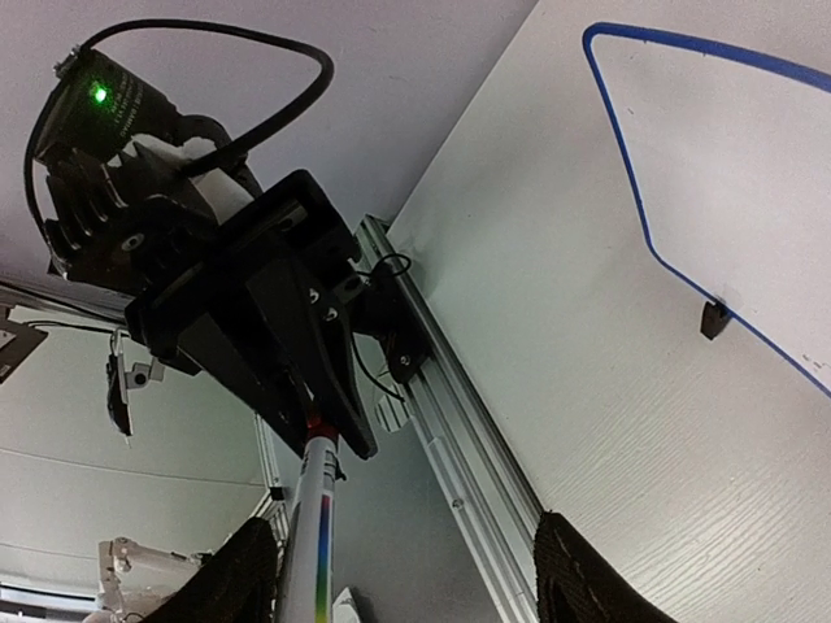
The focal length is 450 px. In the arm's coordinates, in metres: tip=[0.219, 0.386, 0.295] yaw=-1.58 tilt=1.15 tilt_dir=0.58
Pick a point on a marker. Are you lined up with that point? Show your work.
Marker: at (313, 545)
Spot straight below the gripper: (716, 475)
Offset right in the image ≈ -0.010 m
Offset up in the image ≈ -0.002 m
Image right, in the arm's axes = (cos(yaw), sin(yaw)) = (cos(-1.58), sin(-1.58)) = (-0.009, -1.000)
Image up, in the arm's axes = (-sin(yaw), cos(yaw)) = (1.000, -0.009)
Move = offset right * image right + offset up * image up = -0.010 * (-0.009, -1.000) + (-0.002) * (1.000, -0.009) = (-0.002, 0.010) m
New position = tip + move = (0.219, 0.386) + (-0.002, 0.010) = (0.217, 0.396) m
Length of the move = sqrt((-0.002)^2 + 0.010^2) = 0.010 m
Lined up (within 0.02 m)? 0.010 < 0.02, so yes
